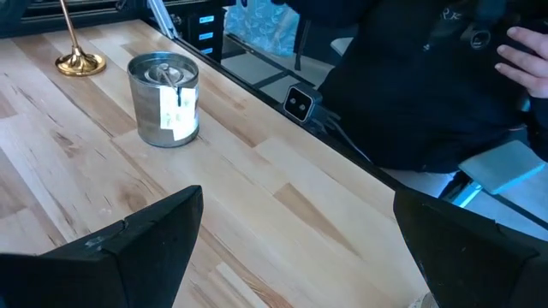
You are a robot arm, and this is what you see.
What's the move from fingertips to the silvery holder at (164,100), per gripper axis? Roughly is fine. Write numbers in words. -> Thirteen centimetres left, then one centimetre up, then twenty centimetres forward.
